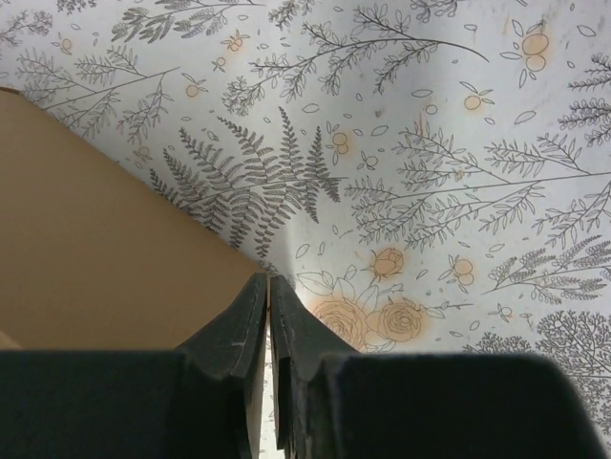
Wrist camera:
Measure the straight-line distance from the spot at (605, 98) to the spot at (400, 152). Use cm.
10.9

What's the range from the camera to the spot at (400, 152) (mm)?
259

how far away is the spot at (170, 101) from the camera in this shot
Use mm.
281

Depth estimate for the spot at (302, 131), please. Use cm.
26.8

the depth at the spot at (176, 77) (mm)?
278

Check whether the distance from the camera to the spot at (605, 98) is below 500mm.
Yes

